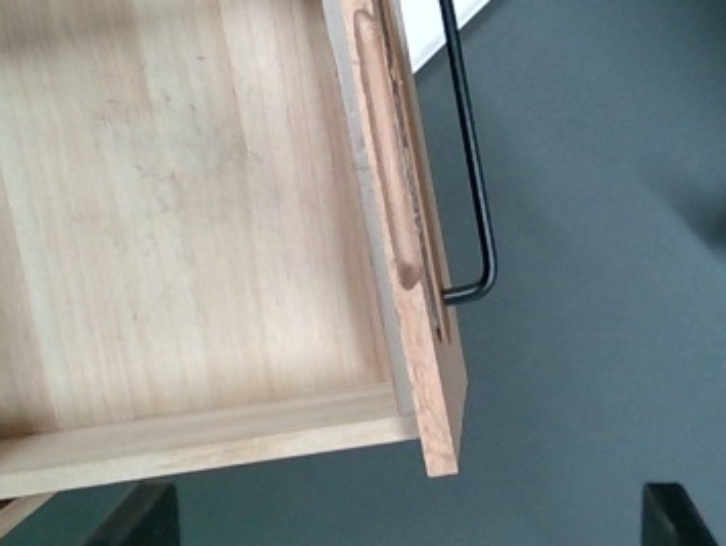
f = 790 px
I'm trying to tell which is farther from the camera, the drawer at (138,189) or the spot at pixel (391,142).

the drawer at (138,189)

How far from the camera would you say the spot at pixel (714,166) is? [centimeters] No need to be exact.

60 centimeters

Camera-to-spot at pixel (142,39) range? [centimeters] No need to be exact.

46 centimeters

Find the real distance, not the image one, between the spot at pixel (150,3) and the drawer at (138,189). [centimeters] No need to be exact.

11 centimeters

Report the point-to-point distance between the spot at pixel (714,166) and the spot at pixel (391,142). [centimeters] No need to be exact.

36 centimeters

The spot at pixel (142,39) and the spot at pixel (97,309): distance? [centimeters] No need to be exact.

16 centimeters

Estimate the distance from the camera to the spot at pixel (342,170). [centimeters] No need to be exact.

45 centimeters

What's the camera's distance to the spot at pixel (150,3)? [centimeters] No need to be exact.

46 centimeters

